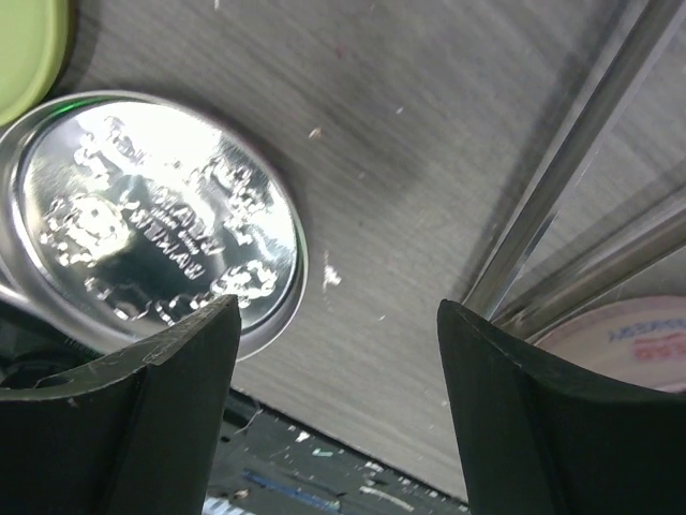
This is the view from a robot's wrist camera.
Prompt: How far is the round tin at pixel (144, 214) displaced sideways from the gripper fingers?
Response: Left 8.8 cm

Prompt: Could you estimate how far the green lid at pixel (34, 26) is from the camera?
Response: 13.8 cm

Prompt: What lateral offset do the fingertips have to make up to be aligned with the green lid at pixel (34, 26)?
Response: Left 10.0 cm

Prompt: Camera-to-round tin at pixel (144, 214) range?
Response: 18.8 cm

